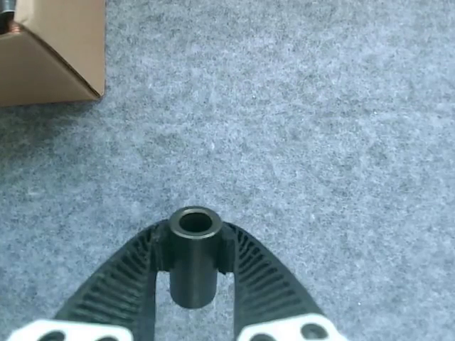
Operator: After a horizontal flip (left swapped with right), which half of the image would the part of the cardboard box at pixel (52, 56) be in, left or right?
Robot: right
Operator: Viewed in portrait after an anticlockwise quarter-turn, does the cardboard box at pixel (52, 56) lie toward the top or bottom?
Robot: bottom
